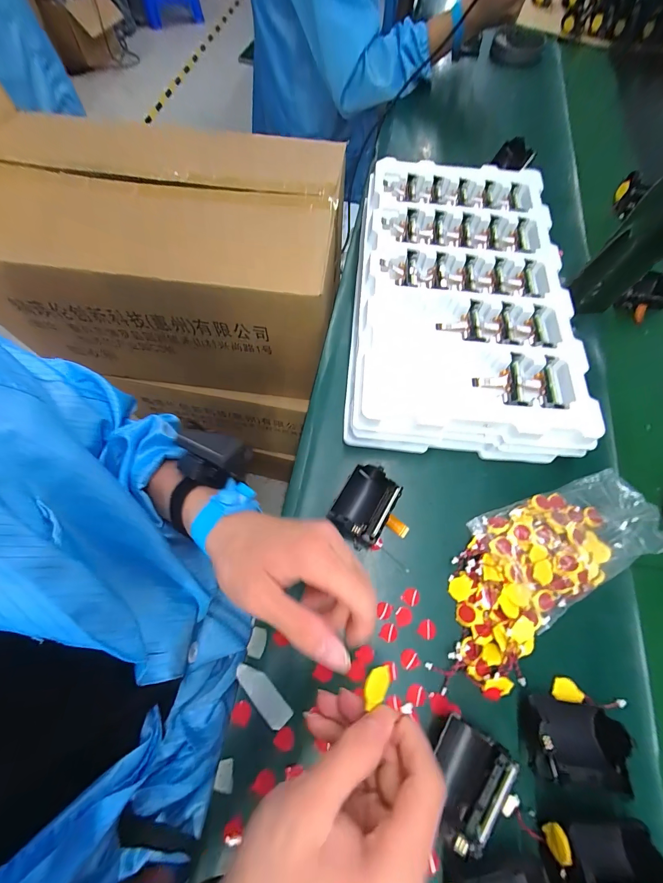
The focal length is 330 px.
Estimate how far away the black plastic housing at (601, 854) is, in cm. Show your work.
Opposite edges: (544, 858), (662, 858)
Real span ≈ 8.6 cm
Apparent span = 662 − 544 = 118 px
Distance from the camera = focal length × real span / apparent span = 330 × 8.6 / 118 = 24.1 cm
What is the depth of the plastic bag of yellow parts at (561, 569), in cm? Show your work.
Opposite edges: (456, 667), (643, 496)
Real span ≈ 24.5 cm
Apparent span = √((643 − 456)² + (667 − 496)²) = 253 px
Distance from the camera = focal length × real span / apparent span = 330 × 24.5 / 253 = 32.0 cm
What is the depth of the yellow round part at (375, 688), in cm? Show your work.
Opposite edges: (383, 665), (368, 712)
Real span ≈ 3.1 cm
Apparent span = √((383 − 368)² + (712 − 665)²) = 49 px
Distance from the camera = focal length × real span / apparent span = 330 × 3.1 / 49 = 20.9 cm
